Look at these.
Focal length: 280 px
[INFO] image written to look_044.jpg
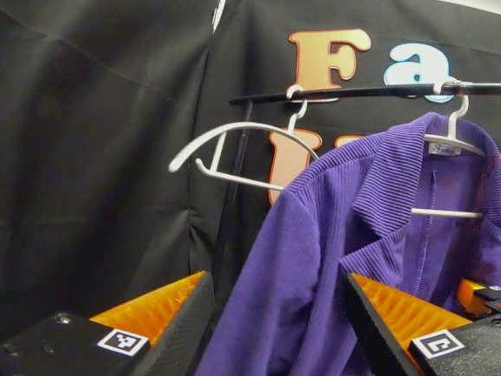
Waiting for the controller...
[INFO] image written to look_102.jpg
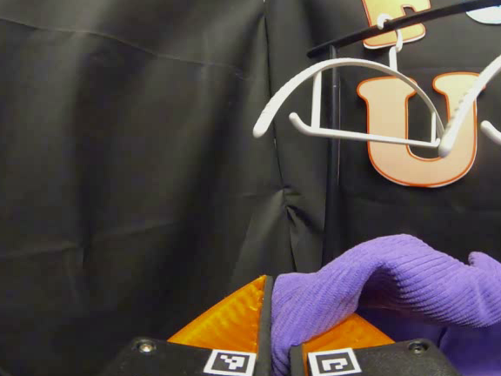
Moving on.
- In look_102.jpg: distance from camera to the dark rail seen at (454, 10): 19.0 cm.
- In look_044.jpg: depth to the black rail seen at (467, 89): 24.7 cm.
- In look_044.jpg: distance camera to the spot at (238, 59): 91.7 cm.
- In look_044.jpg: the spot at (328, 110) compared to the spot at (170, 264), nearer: The spot at (328, 110).
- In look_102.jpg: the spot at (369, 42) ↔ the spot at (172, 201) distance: 67.3 cm.
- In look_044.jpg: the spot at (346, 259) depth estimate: 24.3 cm.
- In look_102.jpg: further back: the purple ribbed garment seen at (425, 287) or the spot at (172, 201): The spot at (172, 201).
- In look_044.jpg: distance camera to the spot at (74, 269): 52.4 cm.
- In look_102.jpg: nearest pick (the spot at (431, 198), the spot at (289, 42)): The spot at (431, 198).
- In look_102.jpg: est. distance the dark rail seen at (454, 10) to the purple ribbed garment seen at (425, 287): 33.6 cm.
